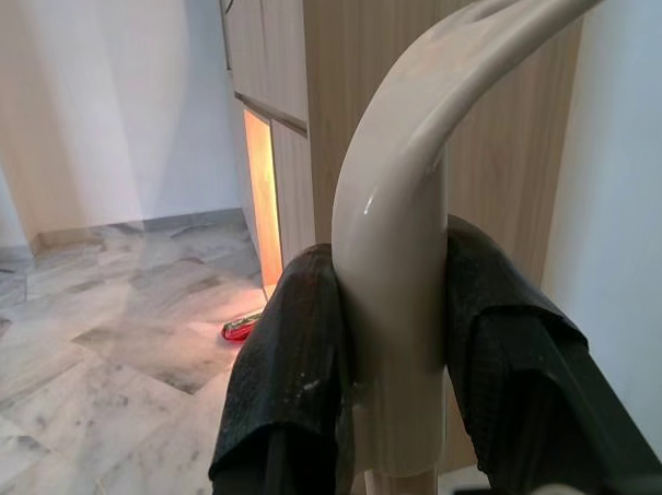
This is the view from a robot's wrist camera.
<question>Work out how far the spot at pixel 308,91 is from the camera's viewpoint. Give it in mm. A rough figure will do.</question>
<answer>That's 556 millimeters.</answer>
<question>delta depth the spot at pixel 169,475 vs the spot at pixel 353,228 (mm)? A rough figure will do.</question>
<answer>Close to 884 millimeters.</answer>
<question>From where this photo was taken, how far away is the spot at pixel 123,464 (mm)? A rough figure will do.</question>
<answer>Close to 985 millimeters.</answer>
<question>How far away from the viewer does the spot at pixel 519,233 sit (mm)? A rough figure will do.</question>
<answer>The spot at pixel 519,233 sits about 714 millimeters away.</answer>
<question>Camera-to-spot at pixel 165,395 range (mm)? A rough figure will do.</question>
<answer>1181 millimeters.</answer>
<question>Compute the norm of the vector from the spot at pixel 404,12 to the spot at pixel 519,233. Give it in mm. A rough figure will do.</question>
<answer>Roughly 384 millimeters in a straight line.</answer>
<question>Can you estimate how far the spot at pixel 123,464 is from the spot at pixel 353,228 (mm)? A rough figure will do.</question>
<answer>roughly 1132 millimeters</answer>
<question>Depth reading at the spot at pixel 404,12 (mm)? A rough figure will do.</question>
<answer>Roughly 537 millimeters.</answer>
